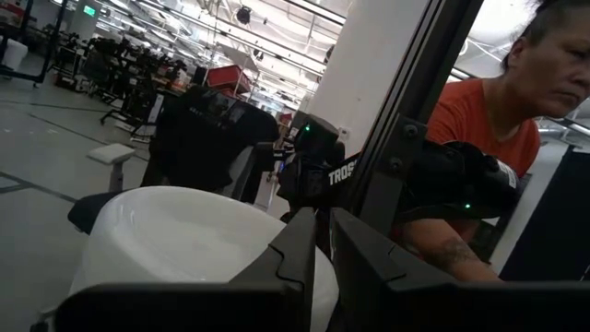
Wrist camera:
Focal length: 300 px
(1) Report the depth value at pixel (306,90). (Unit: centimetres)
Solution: About 440.4 centimetres.
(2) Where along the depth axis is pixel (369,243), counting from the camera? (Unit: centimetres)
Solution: About 7.6 centimetres.
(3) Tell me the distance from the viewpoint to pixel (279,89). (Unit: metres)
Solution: About 4.374 metres.
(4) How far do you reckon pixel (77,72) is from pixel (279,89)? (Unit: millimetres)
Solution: About 2752 millimetres.
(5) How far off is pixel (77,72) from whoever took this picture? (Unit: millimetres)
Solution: About 4009 millimetres.
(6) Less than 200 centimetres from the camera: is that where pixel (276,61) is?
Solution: No.
